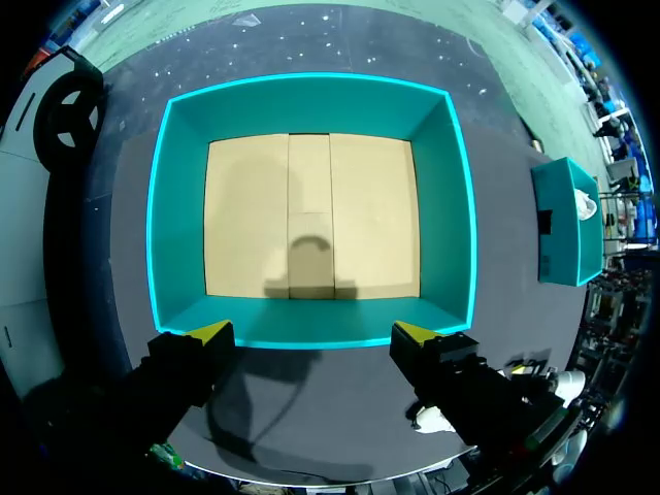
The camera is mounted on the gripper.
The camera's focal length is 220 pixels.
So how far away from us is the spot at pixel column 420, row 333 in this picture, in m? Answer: Approximately 0.089 m
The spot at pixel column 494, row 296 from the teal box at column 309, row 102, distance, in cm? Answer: Approximately 49.1 cm
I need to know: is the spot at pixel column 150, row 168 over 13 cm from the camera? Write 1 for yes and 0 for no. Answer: 1
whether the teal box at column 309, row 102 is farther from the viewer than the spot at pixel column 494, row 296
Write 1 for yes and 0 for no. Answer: 0
